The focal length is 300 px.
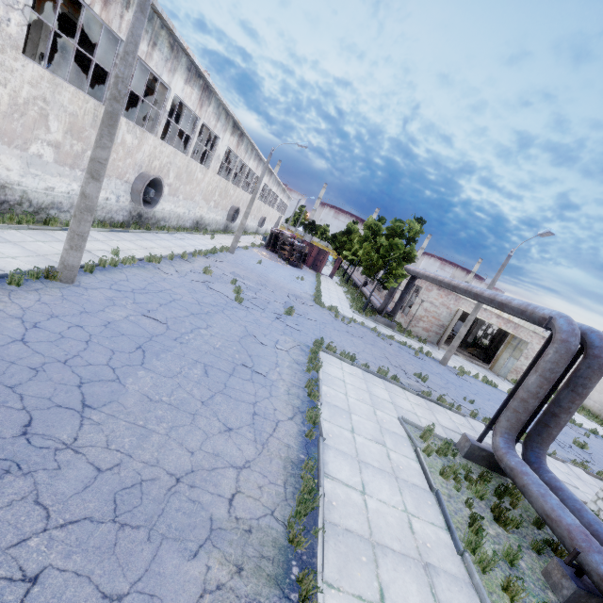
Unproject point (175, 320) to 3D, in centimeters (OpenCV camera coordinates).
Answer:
(-404, 62, 970)

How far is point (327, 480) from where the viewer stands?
6.15m

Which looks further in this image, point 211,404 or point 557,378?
point 557,378

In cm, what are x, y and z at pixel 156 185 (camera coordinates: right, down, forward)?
(-882, -710, 1839)

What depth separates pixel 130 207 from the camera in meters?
17.4

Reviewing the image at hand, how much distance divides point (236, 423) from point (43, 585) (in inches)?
144

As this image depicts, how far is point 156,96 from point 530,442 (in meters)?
26.2

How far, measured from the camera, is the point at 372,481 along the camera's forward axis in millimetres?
6730

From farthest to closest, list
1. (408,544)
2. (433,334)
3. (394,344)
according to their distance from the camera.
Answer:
(433,334), (394,344), (408,544)

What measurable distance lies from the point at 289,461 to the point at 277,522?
1312 millimetres

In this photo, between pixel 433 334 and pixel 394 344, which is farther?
pixel 433 334

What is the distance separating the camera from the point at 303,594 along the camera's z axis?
3.89 meters

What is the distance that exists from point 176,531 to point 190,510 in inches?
13.9

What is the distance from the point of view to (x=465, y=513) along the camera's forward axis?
7141 mm

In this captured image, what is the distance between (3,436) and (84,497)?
1504 mm

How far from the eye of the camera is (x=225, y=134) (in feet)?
81.7

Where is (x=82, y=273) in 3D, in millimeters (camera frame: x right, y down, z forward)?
(-7163, -909, 9859)

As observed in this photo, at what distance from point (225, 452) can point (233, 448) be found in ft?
0.70

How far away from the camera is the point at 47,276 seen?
8508 millimetres

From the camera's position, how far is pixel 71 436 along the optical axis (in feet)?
15.2

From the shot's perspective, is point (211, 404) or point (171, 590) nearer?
point (171, 590)

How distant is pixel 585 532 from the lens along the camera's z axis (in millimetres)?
6152

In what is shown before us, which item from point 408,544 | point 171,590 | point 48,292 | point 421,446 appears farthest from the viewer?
point 421,446
